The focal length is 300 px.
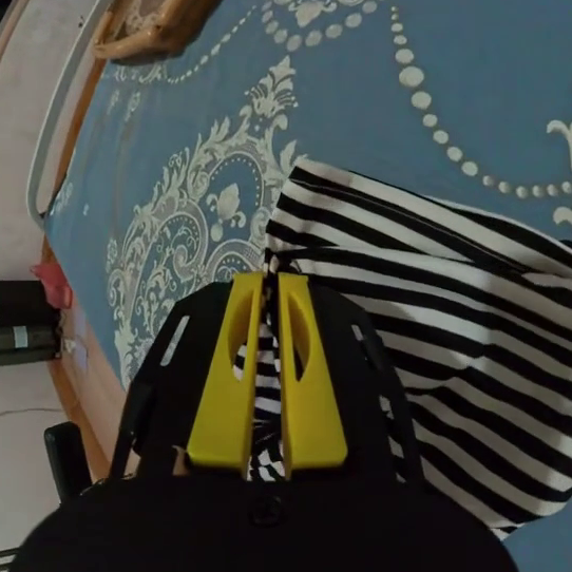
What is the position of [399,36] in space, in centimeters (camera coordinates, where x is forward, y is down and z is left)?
(20.4, -22.4, -10.8)

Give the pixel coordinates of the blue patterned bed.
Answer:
(496,1)

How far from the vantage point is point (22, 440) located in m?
1.739

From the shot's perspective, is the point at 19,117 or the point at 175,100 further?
the point at 19,117

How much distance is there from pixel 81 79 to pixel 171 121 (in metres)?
2.678

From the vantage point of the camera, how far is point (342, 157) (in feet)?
0.835

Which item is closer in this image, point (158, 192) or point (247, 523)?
point (247, 523)

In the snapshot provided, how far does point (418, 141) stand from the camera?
21.7 centimetres

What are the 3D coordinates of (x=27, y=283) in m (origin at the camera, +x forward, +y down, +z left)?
(2.443, -0.029, 2.760)

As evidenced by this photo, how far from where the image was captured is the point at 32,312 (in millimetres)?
2389

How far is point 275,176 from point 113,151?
1.383 feet

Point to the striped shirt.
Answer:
(475,339)

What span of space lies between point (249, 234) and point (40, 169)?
755 millimetres

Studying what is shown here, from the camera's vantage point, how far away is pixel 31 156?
77.61 inches

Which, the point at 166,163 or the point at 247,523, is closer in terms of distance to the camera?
the point at 247,523

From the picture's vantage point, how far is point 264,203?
0.305m

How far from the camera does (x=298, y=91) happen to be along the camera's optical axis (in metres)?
0.268

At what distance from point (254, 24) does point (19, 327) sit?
3447mm

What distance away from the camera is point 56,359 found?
8.989 ft
